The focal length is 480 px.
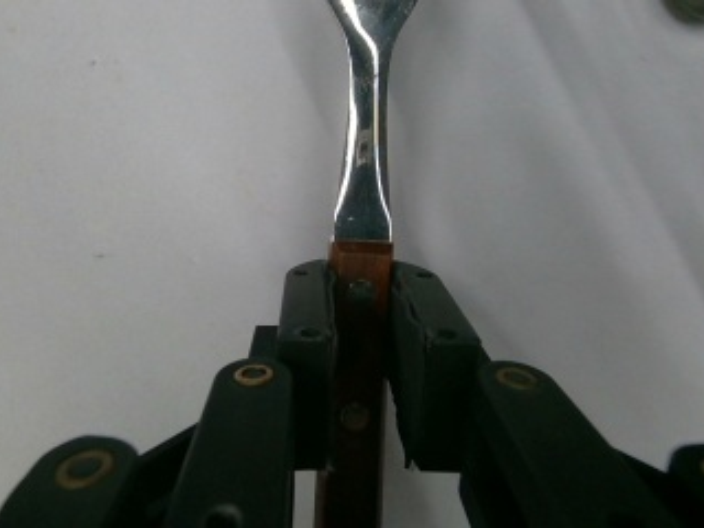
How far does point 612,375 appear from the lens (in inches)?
4.93

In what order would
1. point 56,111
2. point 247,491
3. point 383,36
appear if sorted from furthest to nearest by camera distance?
point 56,111
point 383,36
point 247,491

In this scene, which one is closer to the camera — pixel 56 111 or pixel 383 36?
pixel 383 36

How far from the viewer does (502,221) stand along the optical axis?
122 millimetres

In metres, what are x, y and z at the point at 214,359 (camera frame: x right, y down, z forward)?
(-0.034, 0.024, 0.117)

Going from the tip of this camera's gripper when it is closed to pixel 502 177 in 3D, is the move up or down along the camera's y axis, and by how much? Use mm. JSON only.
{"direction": "up", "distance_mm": 28}

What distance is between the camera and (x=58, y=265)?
0.113 meters

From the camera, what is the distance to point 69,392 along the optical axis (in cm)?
11.4

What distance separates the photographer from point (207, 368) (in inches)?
4.59

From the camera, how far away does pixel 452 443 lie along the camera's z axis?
0.244 feet

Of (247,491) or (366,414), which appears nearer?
(247,491)

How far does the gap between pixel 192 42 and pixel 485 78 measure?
0.239 feet

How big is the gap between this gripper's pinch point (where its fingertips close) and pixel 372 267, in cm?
2.4

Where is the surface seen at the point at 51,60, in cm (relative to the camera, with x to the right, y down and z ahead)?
(-7.5, -5.1, 11.2)

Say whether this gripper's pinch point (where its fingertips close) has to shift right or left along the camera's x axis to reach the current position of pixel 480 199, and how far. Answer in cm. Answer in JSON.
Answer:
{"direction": "right", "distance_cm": 3.3}

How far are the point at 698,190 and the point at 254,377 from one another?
12.0cm

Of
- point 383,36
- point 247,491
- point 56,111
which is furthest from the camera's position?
point 56,111

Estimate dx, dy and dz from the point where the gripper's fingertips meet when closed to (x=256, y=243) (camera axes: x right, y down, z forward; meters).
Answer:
(-0.022, -0.012, 0.004)

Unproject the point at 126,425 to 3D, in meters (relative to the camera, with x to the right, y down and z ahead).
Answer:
(-0.057, 0.041, 0.115)

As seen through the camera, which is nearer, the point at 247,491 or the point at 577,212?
the point at 247,491

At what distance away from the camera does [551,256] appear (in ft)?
0.404

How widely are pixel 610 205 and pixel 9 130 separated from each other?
15.1cm

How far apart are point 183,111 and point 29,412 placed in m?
0.085

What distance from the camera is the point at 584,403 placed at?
0.411ft

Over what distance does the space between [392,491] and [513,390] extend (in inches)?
2.64

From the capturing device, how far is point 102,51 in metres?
0.113

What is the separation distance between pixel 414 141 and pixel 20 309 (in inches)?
4.20
